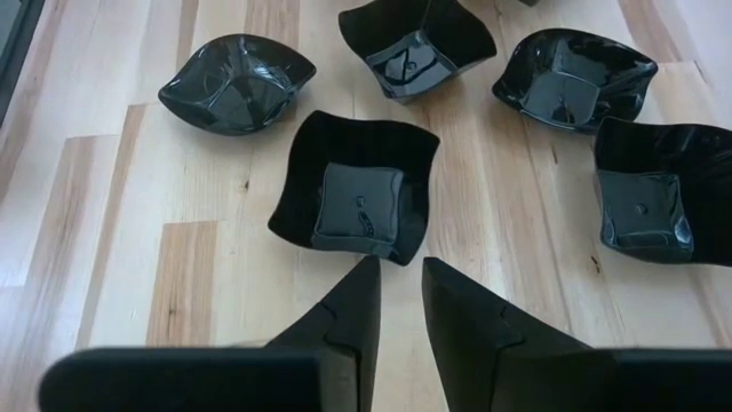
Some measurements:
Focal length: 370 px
**Question:** If the goal is to get the glossy black plate at x=575, y=80 nearer the photo's vertical midline, should I tap its left or right side?
**Answer:** Right

**Question:** If the picture stays fixed, which way must the frame move to put the leaf-shaped dish at x=665, y=164 in the centre, left or right?
**Answer:** Right

